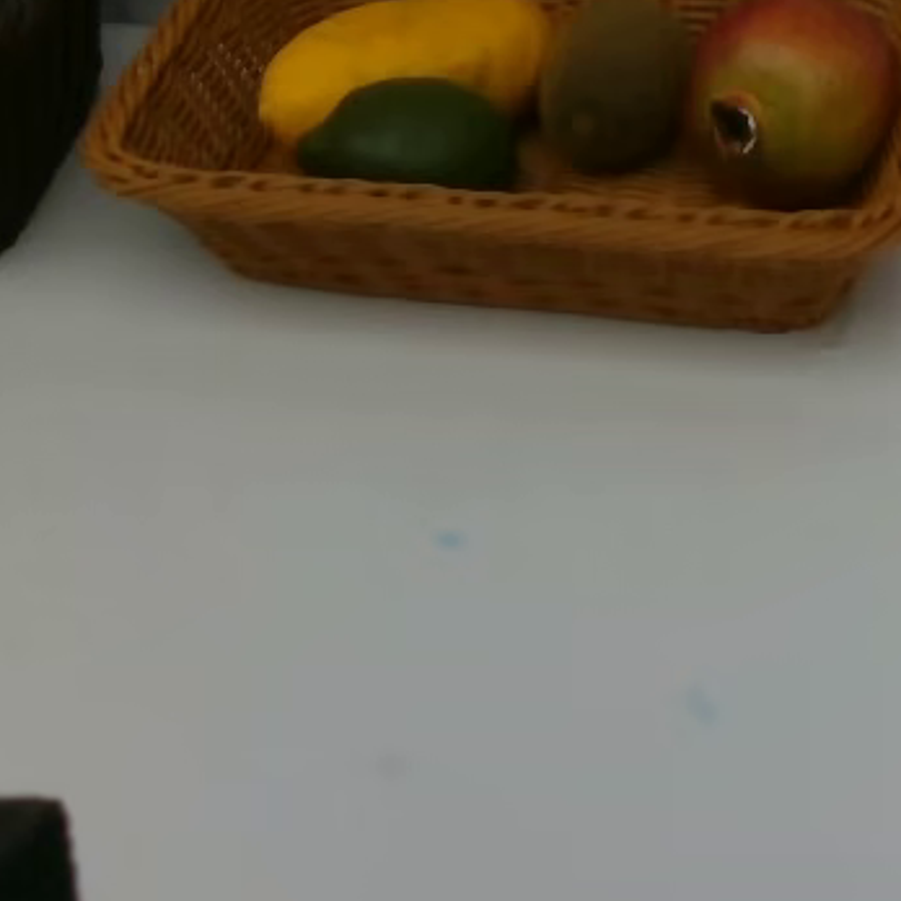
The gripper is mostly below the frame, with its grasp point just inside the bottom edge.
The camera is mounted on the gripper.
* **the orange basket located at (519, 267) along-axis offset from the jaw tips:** 17 in
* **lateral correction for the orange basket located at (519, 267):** left
